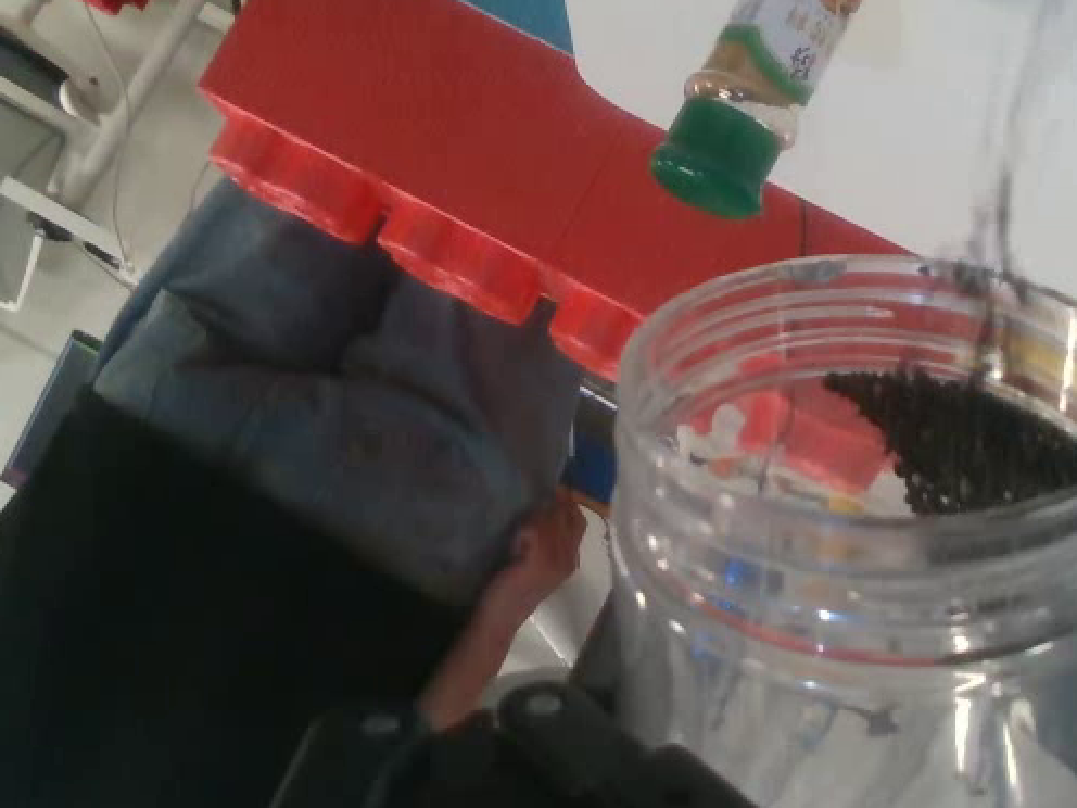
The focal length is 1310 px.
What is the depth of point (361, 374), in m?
1.114
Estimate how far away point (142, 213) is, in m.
3.101
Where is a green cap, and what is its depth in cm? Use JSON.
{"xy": [719, 157], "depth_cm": 38.3}
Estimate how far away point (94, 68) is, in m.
3.087
